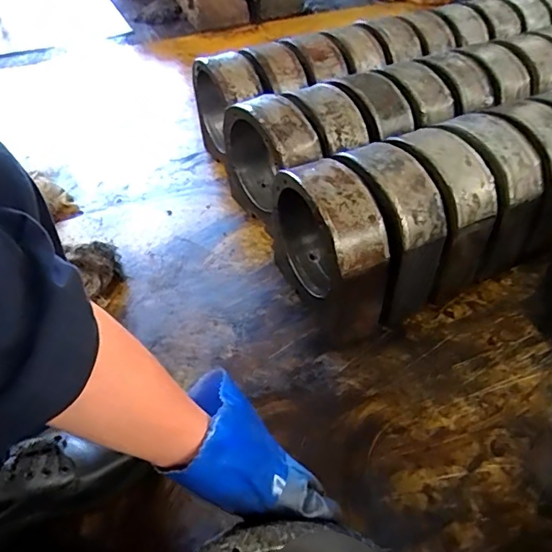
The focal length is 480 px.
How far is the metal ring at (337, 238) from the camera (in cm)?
74.0
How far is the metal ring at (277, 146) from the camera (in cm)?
85.5
